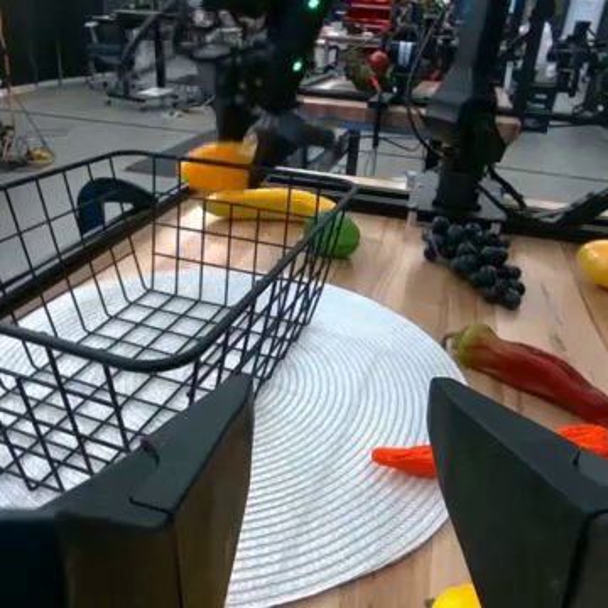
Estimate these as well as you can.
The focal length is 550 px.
* **the basket at [81, 318] from gripper fingertips:** 40 cm.
